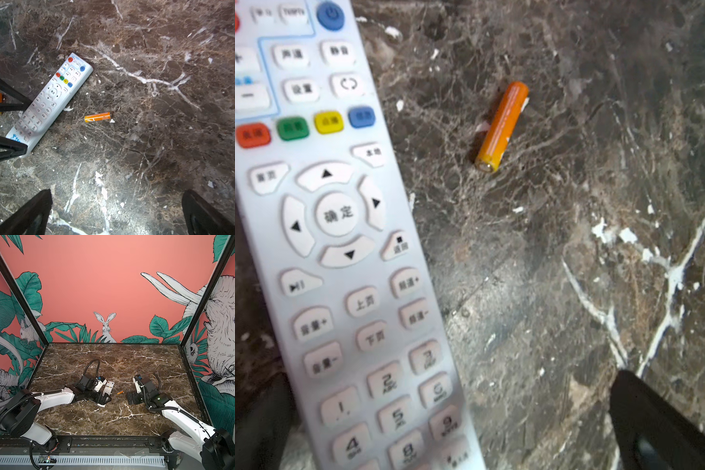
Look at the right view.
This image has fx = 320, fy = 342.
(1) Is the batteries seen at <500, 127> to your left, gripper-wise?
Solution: no
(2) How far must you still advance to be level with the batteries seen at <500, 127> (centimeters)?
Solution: 8.2
